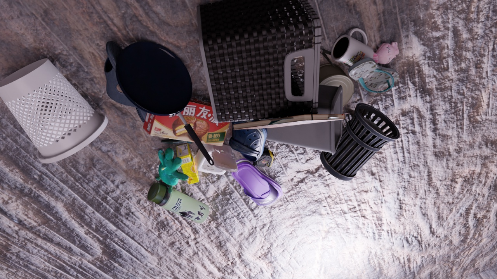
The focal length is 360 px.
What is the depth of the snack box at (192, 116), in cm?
99.8
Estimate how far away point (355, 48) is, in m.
0.96
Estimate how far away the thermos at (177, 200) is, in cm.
127.0
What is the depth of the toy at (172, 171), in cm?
113.7
